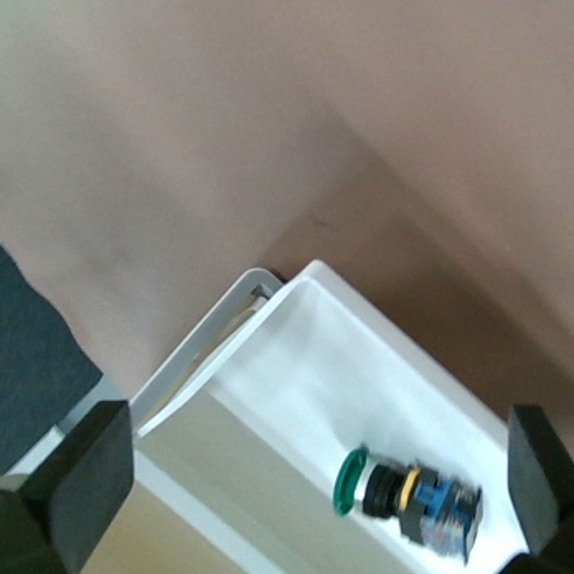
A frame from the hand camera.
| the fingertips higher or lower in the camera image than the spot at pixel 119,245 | lower |
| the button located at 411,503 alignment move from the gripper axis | right 4 cm; down 14 cm |
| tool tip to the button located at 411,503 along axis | 21 cm |
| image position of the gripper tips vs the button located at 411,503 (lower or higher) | higher |
